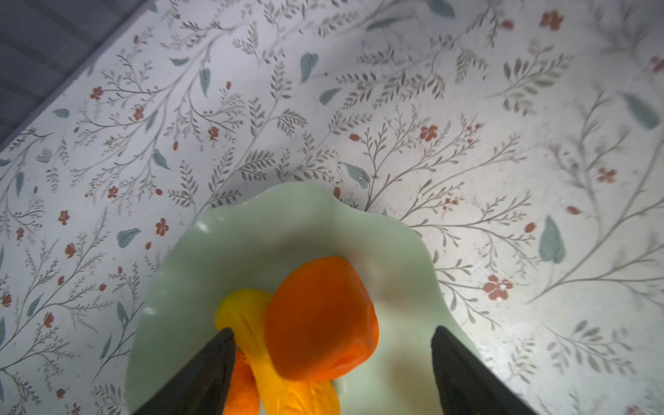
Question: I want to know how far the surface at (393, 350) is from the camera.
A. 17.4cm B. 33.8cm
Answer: A.

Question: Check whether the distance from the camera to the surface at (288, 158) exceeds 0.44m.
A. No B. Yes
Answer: A.

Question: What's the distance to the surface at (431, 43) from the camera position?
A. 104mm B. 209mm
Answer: B.

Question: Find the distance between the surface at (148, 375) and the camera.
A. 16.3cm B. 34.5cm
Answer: A.

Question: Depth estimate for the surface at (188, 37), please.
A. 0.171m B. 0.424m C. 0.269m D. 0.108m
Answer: C.

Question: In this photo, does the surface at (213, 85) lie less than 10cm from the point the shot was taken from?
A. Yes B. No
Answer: B.

